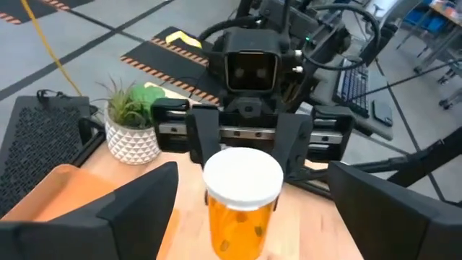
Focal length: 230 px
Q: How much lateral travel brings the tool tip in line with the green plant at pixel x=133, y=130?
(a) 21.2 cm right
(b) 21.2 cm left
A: b
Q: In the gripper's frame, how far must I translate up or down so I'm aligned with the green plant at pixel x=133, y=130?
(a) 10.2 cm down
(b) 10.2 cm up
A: a
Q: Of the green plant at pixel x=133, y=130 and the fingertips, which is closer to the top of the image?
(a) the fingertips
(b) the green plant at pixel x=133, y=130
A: b
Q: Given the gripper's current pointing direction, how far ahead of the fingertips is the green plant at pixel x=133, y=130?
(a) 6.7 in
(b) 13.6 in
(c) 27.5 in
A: b
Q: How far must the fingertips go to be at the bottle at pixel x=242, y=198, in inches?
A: 0.6 in
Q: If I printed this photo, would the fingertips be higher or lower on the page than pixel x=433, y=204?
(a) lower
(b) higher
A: b
